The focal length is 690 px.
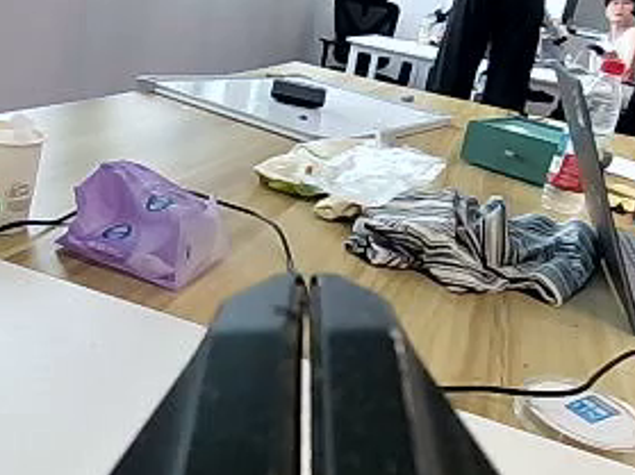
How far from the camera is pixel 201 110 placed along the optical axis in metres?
1.184

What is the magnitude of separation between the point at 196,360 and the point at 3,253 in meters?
0.534

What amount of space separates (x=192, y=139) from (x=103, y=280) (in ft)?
1.534

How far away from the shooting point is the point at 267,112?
4.026 ft

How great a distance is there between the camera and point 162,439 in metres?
0.067

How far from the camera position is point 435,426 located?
0.068 metres

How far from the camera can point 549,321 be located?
0.622 m

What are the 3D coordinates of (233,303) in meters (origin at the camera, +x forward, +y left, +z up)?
(0.086, 0.011, -0.008)

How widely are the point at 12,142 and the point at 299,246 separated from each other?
277mm

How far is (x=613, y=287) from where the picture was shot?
72.9 cm

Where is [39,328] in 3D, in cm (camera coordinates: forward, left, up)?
(44.3, 18.1, -5.9)

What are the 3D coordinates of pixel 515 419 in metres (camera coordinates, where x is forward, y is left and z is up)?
(0.467, -0.132, -0.122)

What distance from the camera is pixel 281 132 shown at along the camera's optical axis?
1120 mm

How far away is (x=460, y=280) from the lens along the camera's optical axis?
0.661 m

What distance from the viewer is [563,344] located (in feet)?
1.927

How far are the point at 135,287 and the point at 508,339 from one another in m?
0.308
